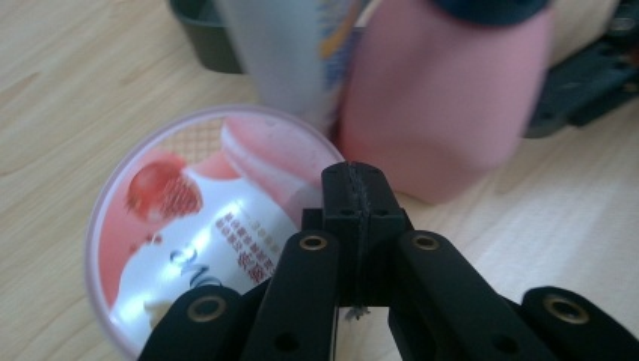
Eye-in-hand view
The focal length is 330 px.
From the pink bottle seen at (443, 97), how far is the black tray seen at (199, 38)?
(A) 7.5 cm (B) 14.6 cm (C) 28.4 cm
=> B
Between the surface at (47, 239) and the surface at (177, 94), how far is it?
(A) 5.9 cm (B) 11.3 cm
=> B
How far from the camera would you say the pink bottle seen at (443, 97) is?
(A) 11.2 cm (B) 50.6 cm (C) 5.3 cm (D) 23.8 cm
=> A
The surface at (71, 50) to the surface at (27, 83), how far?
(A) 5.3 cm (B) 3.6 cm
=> B
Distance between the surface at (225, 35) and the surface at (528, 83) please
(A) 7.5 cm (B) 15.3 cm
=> B
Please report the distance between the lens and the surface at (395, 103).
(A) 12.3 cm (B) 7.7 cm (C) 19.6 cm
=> A
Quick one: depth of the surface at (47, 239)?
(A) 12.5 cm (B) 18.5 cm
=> B
